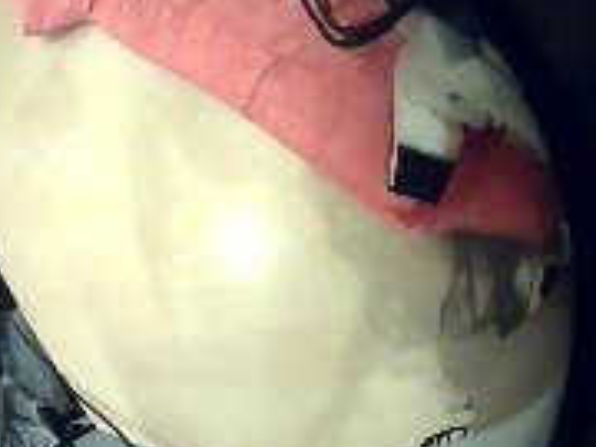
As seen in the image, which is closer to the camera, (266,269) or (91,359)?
(266,269)

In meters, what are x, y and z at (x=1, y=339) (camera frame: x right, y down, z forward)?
(-1.228, 0.466, 0.446)

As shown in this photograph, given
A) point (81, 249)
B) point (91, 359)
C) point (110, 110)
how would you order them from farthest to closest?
point (91, 359) > point (81, 249) > point (110, 110)

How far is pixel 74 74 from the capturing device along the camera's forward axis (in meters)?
0.098

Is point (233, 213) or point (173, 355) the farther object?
point (173, 355)

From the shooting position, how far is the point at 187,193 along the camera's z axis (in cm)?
11.5

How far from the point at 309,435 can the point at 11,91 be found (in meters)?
0.328

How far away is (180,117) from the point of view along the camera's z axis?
0.107 meters

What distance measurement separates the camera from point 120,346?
0.144m

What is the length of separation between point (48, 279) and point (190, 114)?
19.1 cm

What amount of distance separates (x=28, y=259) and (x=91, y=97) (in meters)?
0.170

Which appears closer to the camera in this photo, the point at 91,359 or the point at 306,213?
the point at 306,213

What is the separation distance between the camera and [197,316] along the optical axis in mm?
130

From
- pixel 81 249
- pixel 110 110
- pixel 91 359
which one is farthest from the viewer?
pixel 91 359

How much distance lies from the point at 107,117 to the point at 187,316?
12.3 centimetres

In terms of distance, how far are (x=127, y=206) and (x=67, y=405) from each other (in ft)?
3.455

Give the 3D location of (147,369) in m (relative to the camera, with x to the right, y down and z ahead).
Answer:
(-0.105, 0.114, 0.147)

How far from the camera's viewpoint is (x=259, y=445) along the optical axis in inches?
6.06

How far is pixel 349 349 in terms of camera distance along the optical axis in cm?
12.8

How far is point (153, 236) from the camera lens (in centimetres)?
12.0

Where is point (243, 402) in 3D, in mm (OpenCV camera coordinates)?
(-23, 117, 144)

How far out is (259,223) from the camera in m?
0.117

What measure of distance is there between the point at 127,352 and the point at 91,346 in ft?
0.169
